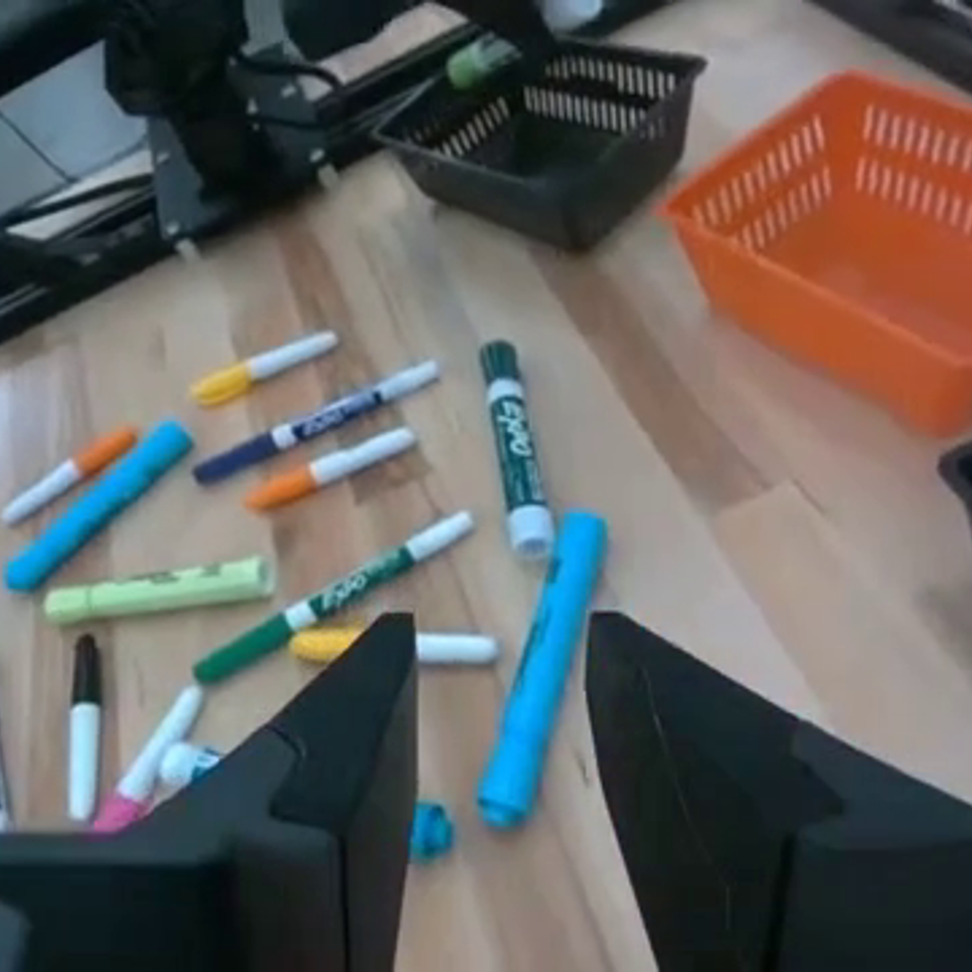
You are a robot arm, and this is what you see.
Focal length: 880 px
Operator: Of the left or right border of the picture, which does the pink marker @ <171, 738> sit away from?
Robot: right
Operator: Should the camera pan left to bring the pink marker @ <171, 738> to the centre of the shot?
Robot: yes
